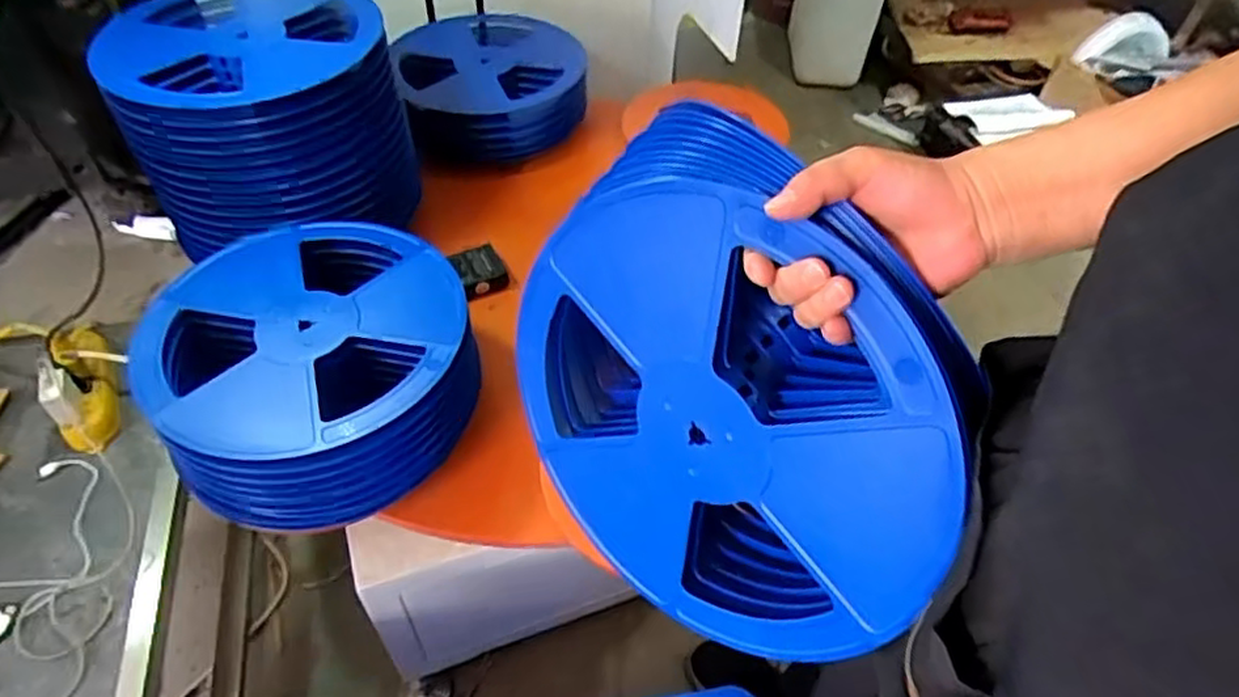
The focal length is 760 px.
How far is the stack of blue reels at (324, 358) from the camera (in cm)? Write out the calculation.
Edge pixels: (127, 376), (480, 376)
True span ≈ 38.2 cm
Apparent span = 480 - 127 = 353 px
Depth = focal length · true span / apparent span = 760 · 38.2 / 353 = 82.2 cm
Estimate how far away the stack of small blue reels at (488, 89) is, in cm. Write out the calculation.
Edge pixels: (398, 88), (586, 88)
True span ≈ 32.0 cm
Apparent span = 586 - 398 = 188 px
Depth = focal length · true span / apparent span = 760 · 32.0 / 188 = 129.4 cm
